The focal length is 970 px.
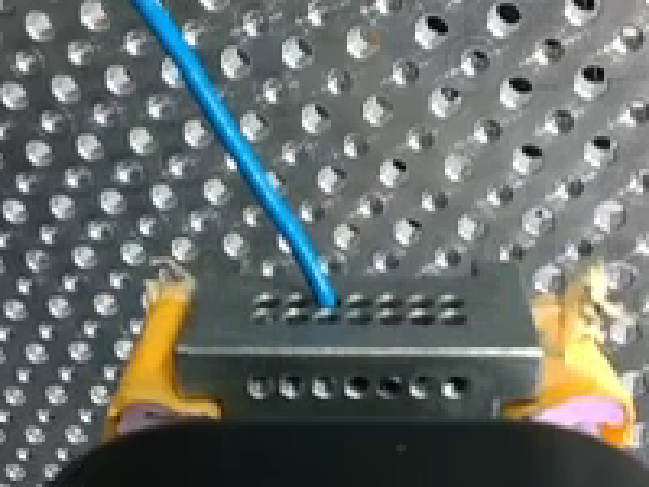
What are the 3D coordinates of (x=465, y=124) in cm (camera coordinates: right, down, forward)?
(4.0, -3.3, 27.5)

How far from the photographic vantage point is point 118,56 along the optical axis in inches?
11.82

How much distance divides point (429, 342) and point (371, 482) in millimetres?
33

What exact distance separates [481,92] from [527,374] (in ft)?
0.558

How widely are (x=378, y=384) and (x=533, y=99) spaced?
171 mm

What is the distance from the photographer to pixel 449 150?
11.06 inches

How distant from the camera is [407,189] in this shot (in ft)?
0.956

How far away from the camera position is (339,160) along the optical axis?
29.3 cm

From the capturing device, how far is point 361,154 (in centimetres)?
29.1

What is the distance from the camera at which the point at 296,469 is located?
0.083 meters

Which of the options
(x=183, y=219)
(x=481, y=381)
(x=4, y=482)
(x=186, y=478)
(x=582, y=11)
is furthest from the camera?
(x=4, y=482)

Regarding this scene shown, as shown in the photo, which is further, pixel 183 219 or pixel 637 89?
pixel 183 219

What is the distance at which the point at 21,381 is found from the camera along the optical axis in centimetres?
38.9

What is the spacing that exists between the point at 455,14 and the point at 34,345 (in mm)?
212

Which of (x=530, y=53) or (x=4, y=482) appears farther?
(x=4, y=482)

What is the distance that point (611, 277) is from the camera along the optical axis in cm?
28.6

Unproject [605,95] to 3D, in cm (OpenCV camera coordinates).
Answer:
(7.5, -3.9, 25.9)

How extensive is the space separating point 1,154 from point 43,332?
0.242 feet

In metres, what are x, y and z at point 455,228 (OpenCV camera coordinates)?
(0.040, -0.004, 0.293)

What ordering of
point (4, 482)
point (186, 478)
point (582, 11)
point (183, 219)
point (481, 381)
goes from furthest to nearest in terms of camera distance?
point (4, 482), point (183, 219), point (582, 11), point (481, 381), point (186, 478)

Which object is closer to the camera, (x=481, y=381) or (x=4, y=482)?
(x=481, y=381)

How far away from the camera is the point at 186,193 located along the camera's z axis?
0.317 meters
